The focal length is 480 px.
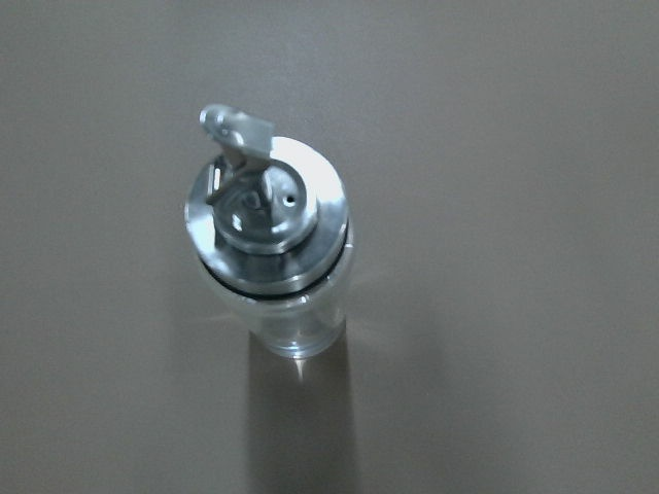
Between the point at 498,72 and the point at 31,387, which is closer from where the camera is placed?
the point at 31,387

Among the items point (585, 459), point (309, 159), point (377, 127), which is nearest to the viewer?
point (309, 159)

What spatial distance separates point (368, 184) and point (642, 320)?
20.0 cm

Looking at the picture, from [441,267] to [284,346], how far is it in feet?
0.39

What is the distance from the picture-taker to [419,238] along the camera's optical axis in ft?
1.06

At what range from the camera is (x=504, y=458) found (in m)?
0.28

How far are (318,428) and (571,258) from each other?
0.658ft

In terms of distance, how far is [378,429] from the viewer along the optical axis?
0.28 m

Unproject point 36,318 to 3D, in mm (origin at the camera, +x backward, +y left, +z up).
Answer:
(-299, 185, -46)

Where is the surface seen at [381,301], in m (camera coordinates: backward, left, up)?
(-0.309, -0.033, -0.036)

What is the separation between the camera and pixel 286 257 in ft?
0.47

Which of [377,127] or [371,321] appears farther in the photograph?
[377,127]

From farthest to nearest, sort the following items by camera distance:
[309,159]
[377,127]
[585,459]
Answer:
[377,127] > [585,459] > [309,159]

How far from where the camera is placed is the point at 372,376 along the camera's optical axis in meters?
0.29

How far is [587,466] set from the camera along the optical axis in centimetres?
28.0

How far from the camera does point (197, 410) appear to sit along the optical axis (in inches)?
11.21

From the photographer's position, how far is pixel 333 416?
28.6 centimetres

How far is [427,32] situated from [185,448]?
1.130 feet

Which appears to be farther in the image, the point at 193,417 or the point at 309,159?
the point at 193,417

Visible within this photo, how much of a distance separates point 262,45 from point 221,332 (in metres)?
0.22

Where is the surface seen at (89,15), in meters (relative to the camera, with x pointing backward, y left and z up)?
(-0.373, 0.190, 0.181)

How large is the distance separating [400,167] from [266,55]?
0.450ft

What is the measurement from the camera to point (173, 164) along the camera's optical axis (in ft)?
1.10
